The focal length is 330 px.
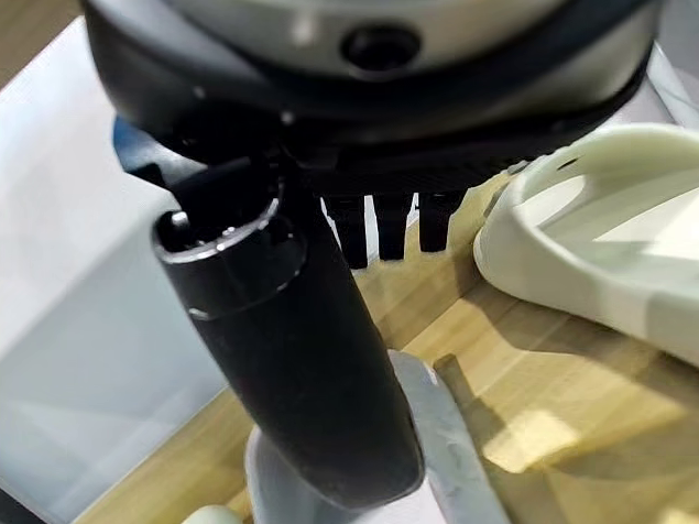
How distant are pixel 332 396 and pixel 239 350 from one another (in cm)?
2.5

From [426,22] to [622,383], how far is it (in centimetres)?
16.6

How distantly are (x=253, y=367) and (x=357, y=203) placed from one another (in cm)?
7.1

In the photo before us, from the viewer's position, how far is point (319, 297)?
2.65 inches

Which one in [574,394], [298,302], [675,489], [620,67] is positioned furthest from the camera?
[574,394]

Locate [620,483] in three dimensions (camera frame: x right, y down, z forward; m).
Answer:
(0.099, 0.081, 0.119)

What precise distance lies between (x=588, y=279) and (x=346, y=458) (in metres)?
0.122

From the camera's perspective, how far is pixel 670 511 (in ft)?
0.349

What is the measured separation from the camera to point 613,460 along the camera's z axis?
124mm

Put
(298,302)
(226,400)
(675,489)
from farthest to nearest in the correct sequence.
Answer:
1. (226,400)
2. (675,489)
3. (298,302)

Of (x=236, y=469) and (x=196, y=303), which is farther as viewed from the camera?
(x=236, y=469)

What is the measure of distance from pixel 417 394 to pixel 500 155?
0.138 m

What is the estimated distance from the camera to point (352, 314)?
7.5cm

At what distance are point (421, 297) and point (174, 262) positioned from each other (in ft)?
0.684

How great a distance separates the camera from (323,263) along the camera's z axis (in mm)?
67

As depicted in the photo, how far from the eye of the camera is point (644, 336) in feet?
0.429

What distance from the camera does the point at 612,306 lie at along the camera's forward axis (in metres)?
0.136

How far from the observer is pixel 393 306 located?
0.246 metres

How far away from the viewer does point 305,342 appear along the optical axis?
68 mm

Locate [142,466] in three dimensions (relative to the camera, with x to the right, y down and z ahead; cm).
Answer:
(-15.3, 15.1, 24.1)

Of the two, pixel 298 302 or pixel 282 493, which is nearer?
pixel 298 302

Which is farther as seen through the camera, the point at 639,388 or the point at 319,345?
the point at 639,388

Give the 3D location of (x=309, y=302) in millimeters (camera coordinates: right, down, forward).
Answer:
(-8, 8, 66)
